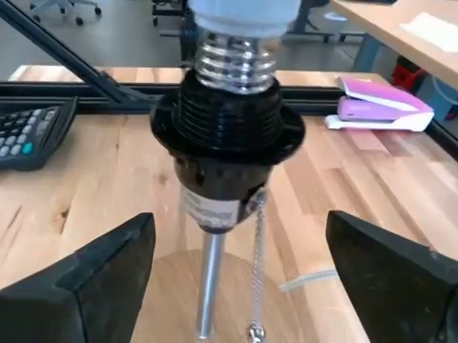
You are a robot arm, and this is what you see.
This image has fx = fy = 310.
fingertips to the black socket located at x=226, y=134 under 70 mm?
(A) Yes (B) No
A

